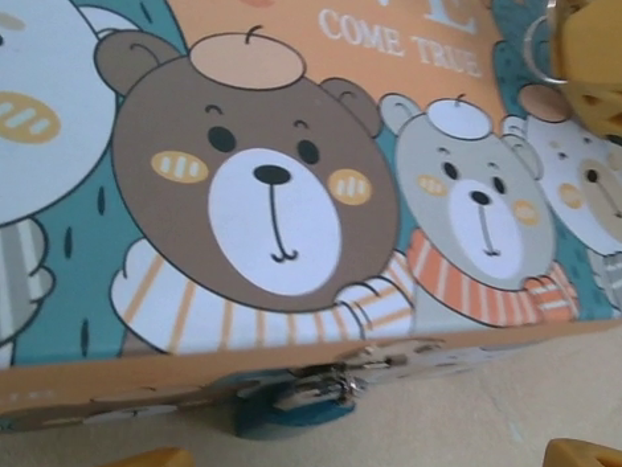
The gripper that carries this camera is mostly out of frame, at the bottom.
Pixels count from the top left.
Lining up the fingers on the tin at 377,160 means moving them 0.2 centimetres to the right and 4.8 centimetres up.
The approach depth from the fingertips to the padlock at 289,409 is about 2.4 centimetres.
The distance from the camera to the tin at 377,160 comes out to 10.0 centimetres.
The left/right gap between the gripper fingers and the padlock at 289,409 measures 1.7 centimetres to the left.
